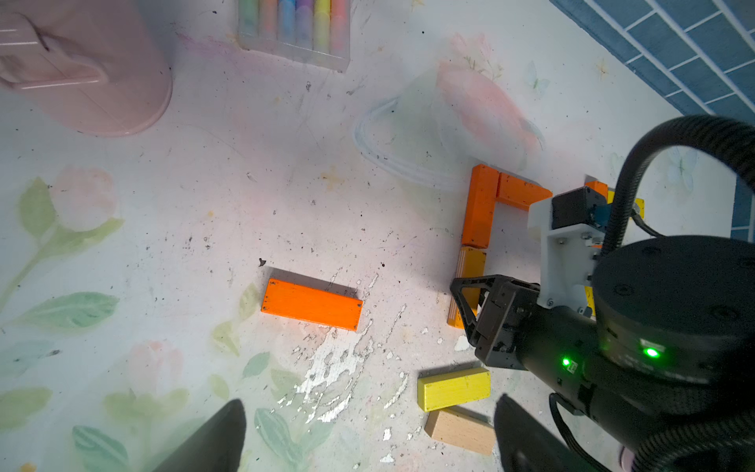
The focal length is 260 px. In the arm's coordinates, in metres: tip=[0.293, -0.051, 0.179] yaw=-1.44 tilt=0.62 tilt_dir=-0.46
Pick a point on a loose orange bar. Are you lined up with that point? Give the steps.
Loose orange bar: at (312, 305)
Going straight down, the gripper lands at: (306, 318)
Offset right in the picture ≈ 0.005 m
Offset up in the picture ≈ 0.012 m
Picture right, in the arm's axes = (cos(yaw), sin(yaw)) = (cos(-1.44), sin(-1.44)) = (0.130, -0.991)
Picture up, in the arm's axes = (-sin(yaw), cos(yaw)) = (0.991, 0.130)
Move = offset right × picture right + offset up × picture up = 0.005 × (0.130, -0.991) + 0.012 × (0.991, 0.130) = (0.013, -0.003) m
New position = tip + move = (0.293, -0.051) + (0.013, -0.003) = (0.306, -0.054) m
Length of the move = √(0.013² + (-0.003)²) = 0.013 m
Lined up (within 0.02 m)? 0.013 < 0.02, so yes
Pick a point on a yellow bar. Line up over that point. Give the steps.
Yellow bar: at (453, 388)
Going straight down, the gripper lands at: (306, 318)
Offset right in the picture ≈ 0.158 m
Offset up in the picture ≈ -0.083 m
Picture right, in the arm's axes = (cos(yaw), sin(yaw)) = (cos(-1.44), sin(-1.44)) = (0.130, -0.991)
Picture up, in the arm's axes = (-sin(yaw), cos(yaw)) = (0.991, 0.130)
Move = offset right × picture right + offset up × picture up = 0.158 × (0.130, -0.991) + (-0.083) × (0.991, 0.130) = (-0.062, -0.167) m
New position = tip + move = (0.293, -0.051) + (-0.062, -0.167) = (0.231, -0.218) m
Length of the move = √((-0.062)² + (-0.167)²) = 0.178 m
Lined up already (within 0.02 m)? 0.178 ≥ 0.02, so no
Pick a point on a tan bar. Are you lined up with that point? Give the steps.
Tan bar: at (459, 430)
Going straight down, the gripper lands at: (306, 318)
Offset right in the picture ≈ 0.167 m
Offset up in the picture ≈ -0.128 m
Picture right, in the arm's axes = (cos(yaw), sin(yaw)) = (cos(-1.44), sin(-1.44)) = (0.130, -0.991)
Picture up, in the arm's axes = (-sin(yaw), cos(yaw)) = (0.991, 0.130)
Move = offset right × picture right + offset up × picture up = 0.167 × (0.130, -0.991) + (-0.128) × (0.991, 0.130) = (-0.105, -0.182) m
New position = tip + move = (0.293, -0.051) + (-0.105, -0.182) = (0.188, -0.233) m
Length of the move = √((-0.105)² + (-0.182)²) = 0.210 m
Lined up (within 0.02 m)? 0.210 ≥ 0.02, so no
